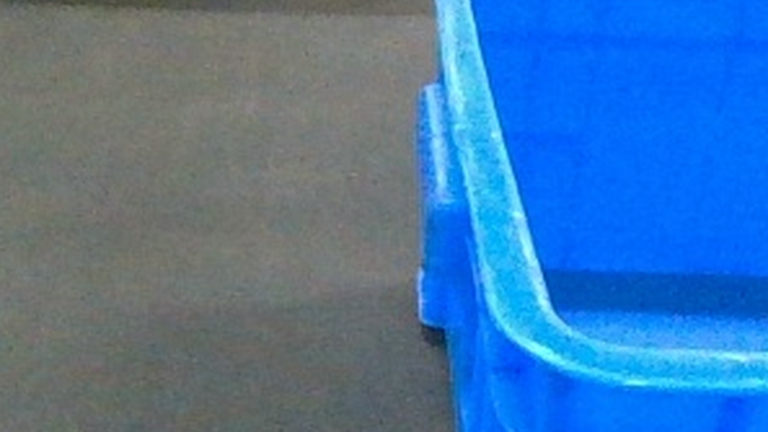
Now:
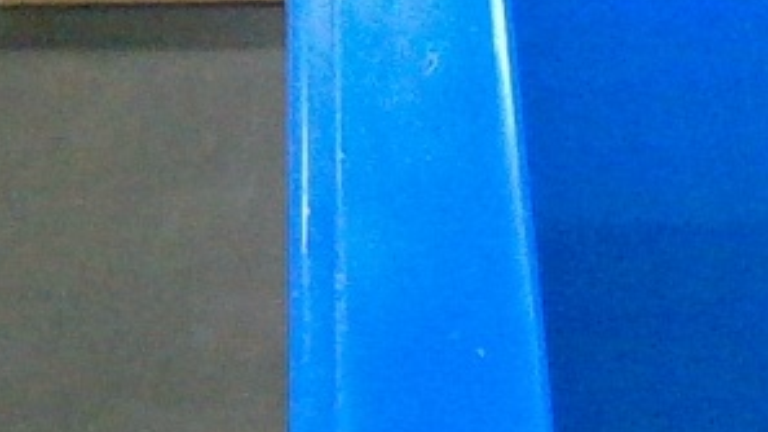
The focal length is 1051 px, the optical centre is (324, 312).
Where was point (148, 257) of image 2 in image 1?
[174, 142]
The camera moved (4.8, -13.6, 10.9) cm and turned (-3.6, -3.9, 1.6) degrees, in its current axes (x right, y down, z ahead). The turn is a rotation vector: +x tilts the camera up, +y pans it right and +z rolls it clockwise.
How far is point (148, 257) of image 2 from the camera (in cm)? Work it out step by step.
In image 1: (174, 142)
Lens distortion: small
With the camera's turn undone = (174, 142) rotated by (3.6, 3.9, -1.6) degrees = (239, 78)
Shift in y = 78 - 257 = -179 px
Pixels from centre = 78 - 312 = -234 px
Depth = (focal length · move down - pixels from centre · move ahead) / shift = (1051 · (-13.6) - (-234) · 10.9) / (-179) = (-14293.6 - (-2550.6)) / (-179) = -11743 / (-179) = 65.6 cm
